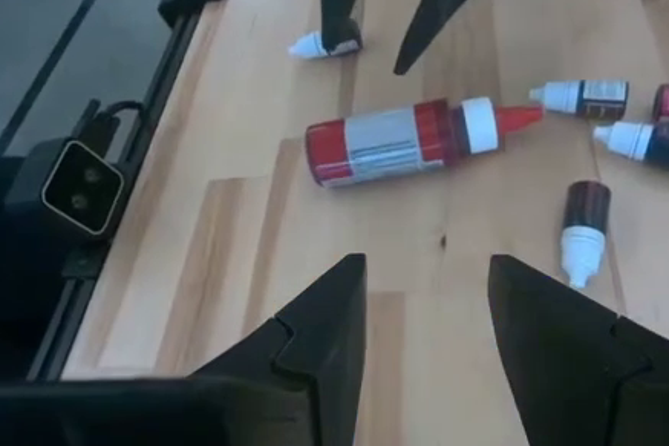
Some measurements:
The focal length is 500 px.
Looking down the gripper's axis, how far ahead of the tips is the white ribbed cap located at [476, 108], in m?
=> 0.152 m
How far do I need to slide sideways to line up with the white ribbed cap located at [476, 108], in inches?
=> 1.5 in right
